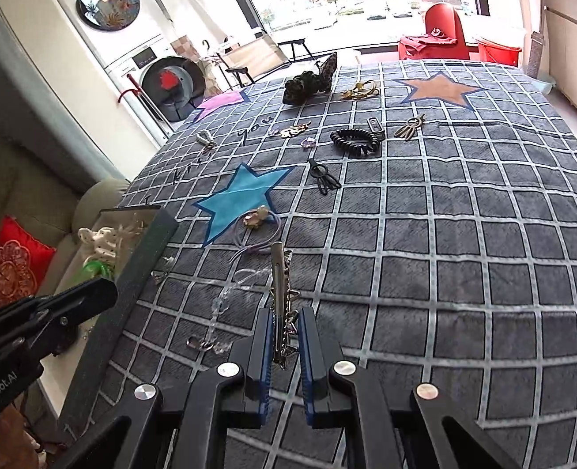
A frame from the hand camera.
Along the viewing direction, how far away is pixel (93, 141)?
88.1 centimetres
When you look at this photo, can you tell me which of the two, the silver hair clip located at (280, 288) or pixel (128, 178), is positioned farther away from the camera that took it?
Pixel (128, 178)
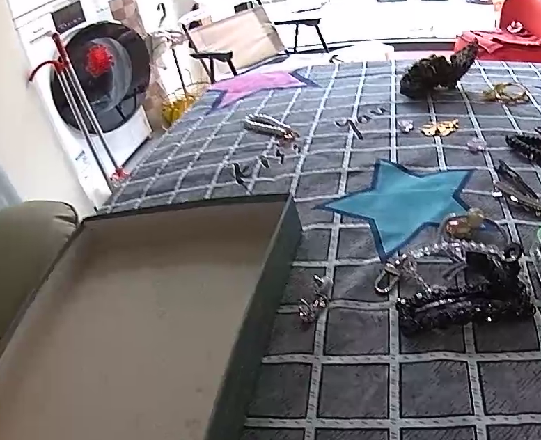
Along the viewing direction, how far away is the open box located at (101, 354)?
28.1 centimetres
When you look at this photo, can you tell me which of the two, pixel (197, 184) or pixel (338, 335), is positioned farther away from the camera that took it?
Pixel (197, 184)
